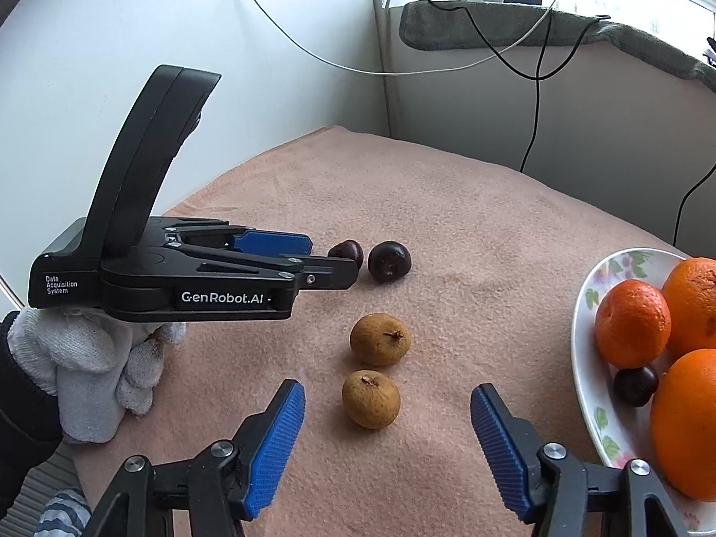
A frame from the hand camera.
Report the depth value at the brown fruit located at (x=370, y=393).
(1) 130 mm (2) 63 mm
1
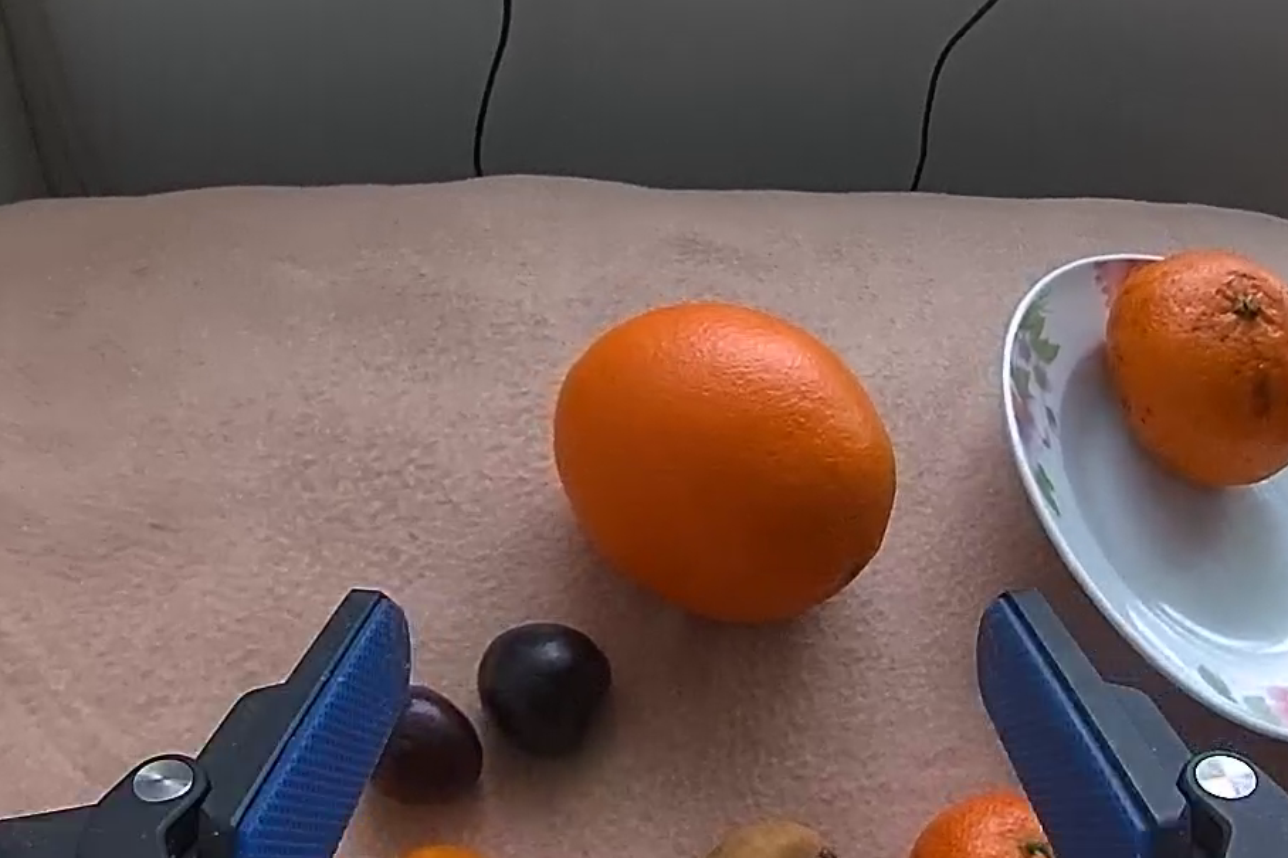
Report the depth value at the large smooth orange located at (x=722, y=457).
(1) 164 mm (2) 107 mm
1
